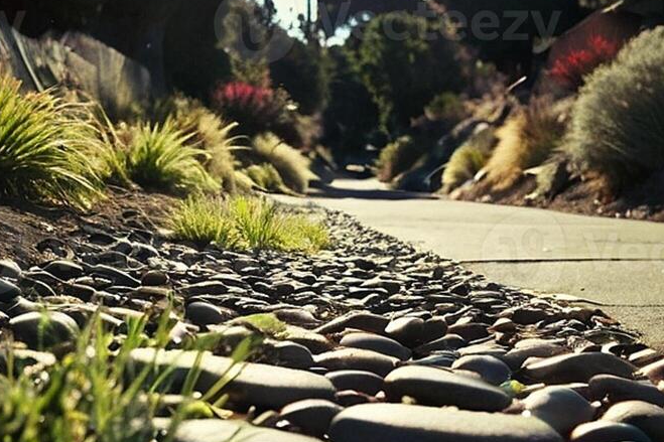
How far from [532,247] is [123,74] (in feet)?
22.9

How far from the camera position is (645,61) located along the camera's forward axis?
8607 mm

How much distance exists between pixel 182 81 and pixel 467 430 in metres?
18.6

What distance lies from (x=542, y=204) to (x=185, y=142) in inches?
147

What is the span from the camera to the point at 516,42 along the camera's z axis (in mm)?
23392

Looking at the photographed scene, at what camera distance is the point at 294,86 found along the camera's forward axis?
3278 cm

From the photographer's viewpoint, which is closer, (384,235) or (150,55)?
(384,235)

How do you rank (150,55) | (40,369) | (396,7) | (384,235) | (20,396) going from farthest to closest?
(396,7) > (150,55) > (384,235) > (40,369) > (20,396)

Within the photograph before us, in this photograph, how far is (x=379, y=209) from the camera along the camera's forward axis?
936 cm

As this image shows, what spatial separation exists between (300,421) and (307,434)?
3 centimetres

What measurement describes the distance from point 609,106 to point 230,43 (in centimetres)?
1652

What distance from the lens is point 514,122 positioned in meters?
12.5

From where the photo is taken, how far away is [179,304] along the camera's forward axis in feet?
8.40

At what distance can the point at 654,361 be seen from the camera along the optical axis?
7.63ft

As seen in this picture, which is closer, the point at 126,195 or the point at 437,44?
the point at 126,195

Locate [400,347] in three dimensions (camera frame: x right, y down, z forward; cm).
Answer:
(18, 33, 237)

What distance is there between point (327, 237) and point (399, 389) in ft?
11.2

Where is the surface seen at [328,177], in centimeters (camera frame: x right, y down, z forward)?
(-8, -109, 2351)

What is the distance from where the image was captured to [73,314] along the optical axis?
2221 millimetres

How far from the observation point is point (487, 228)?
21.4 feet

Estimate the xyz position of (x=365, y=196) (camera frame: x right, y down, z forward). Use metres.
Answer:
(0.48, -0.34, 13.36)

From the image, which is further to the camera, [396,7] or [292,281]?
[396,7]

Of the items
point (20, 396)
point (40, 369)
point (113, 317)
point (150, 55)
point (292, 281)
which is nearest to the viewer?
point (20, 396)
